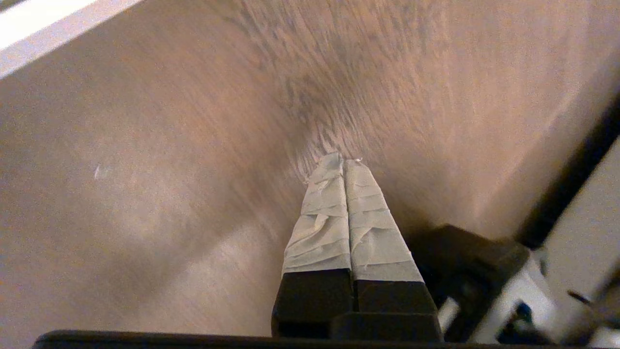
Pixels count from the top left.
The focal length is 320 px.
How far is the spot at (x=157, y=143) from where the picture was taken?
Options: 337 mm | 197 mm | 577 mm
337 mm

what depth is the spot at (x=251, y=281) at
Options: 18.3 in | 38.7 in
18.3 in

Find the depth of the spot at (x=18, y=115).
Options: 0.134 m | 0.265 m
0.265 m

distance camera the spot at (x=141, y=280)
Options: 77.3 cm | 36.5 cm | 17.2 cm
36.5 cm

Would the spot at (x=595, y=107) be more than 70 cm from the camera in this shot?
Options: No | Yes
Yes

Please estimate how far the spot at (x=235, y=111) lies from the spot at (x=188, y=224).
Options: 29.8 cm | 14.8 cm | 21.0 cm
14.8 cm

